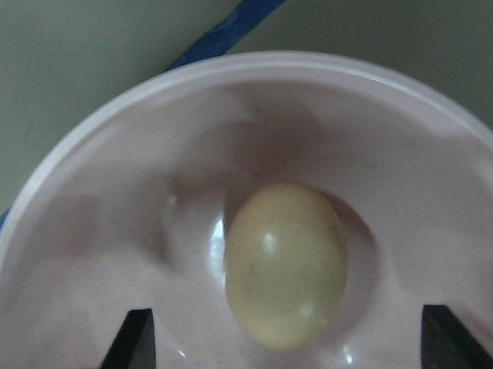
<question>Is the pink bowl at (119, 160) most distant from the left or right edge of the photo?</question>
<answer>right</answer>
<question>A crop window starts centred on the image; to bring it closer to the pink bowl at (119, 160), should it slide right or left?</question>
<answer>left</answer>
